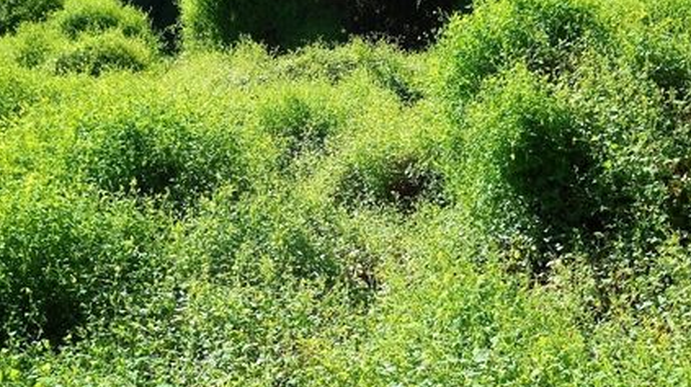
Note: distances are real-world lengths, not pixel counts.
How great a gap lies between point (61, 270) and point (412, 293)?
7.94 ft

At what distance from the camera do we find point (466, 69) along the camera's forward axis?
7.36 m

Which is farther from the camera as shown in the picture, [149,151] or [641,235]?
[149,151]

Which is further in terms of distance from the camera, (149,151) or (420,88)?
(420,88)

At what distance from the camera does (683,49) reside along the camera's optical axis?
22.1 feet

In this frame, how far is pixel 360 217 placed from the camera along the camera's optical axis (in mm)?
6749

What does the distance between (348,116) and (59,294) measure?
4.68 metres

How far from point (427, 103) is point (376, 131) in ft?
1.99

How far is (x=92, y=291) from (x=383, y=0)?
1520cm

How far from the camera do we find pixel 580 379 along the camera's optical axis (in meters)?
3.91

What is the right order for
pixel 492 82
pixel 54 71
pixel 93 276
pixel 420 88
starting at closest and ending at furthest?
pixel 93 276, pixel 492 82, pixel 420 88, pixel 54 71

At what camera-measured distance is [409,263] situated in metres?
5.76

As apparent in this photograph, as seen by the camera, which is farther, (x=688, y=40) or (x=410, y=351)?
(x=688, y=40)

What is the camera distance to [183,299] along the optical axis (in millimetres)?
5207

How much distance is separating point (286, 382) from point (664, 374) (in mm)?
1928

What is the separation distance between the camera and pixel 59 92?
1029 cm

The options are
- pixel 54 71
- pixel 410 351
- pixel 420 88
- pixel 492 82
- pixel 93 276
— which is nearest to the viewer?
pixel 410 351

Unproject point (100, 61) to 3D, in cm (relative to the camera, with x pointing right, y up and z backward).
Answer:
(-445, 240, -1366)

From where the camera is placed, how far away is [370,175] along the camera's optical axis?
24.9 feet

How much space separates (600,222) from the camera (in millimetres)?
6161

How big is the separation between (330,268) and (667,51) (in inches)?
138

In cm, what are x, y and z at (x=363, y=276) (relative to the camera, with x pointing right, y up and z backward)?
(13, -63, -600)

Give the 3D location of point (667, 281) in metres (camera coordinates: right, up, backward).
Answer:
(2.17, -0.59, -5.39)
